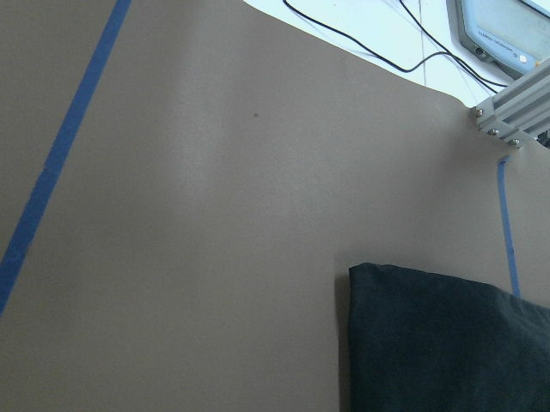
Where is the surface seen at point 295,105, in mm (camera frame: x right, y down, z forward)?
(17, -89, 345)

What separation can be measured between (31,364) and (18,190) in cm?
9.8

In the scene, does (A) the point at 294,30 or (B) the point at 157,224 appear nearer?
(B) the point at 157,224

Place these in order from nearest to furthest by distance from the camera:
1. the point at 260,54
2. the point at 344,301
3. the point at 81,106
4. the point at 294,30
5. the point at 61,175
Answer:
1. the point at 61,175
2. the point at 81,106
3. the point at 344,301
4. the point at 260,54
5. the point at 294,30

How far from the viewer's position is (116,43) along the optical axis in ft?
0.966

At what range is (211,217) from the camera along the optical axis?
0.275 metres

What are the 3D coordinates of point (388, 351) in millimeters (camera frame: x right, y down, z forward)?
(82, 104, 289)

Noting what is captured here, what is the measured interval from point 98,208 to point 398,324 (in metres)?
0.227

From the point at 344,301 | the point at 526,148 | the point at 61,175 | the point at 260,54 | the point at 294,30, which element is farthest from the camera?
the point at 526,148

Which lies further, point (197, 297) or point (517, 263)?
point (517, 263)

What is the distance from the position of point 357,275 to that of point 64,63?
0.257 metres

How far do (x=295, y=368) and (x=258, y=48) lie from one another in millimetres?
263

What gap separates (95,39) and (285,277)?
21.9 centimetres

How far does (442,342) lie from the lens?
1.014 ft

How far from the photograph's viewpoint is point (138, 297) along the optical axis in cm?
23.8

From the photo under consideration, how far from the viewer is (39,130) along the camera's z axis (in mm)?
249

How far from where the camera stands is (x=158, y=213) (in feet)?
0.858

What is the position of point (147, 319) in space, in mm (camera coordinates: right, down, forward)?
(-75, 66, 235)

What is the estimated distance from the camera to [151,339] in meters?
0.232

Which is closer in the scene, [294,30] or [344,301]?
[344,301]

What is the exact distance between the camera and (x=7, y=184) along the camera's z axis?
0.231m

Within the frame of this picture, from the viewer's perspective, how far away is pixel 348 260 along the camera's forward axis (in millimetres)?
309
